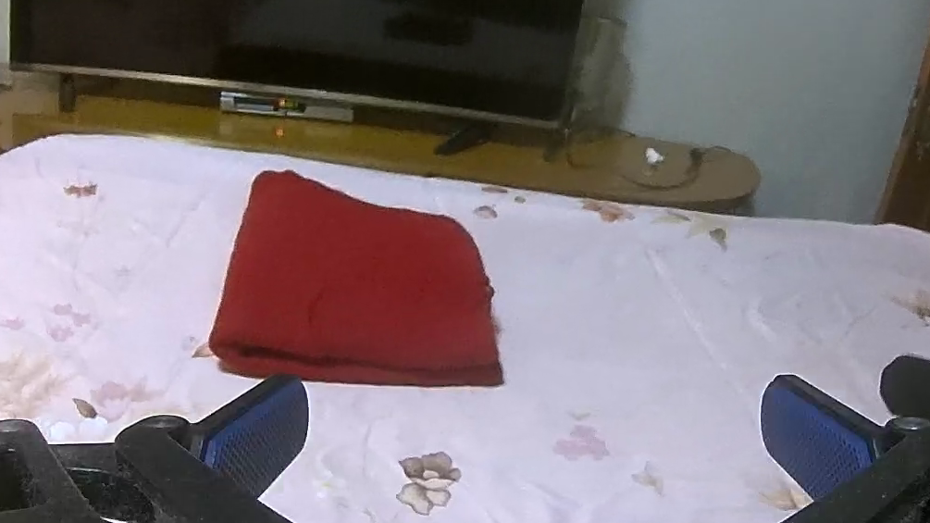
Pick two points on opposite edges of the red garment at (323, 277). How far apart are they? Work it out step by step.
Physical size: about 24.8 cm
Edges: (227, 271), (493, 289)
Size in pixels = sqrt((493 - 227)^2 + (289 - 271)^2) = 267 px
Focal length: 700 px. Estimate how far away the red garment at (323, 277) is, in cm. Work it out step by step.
Distance from the camera = focal length * physical size / size in pixels = 700 * 24.8 / 267 = 65.0 cm
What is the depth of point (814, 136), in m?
1.771
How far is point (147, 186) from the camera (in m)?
0.717
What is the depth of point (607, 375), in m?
0.588
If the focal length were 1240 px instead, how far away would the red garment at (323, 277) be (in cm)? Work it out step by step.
Distance from the camera = focal length * physical size / size in pixels = 1240 * 24.8 / 267 = 115.2 cm
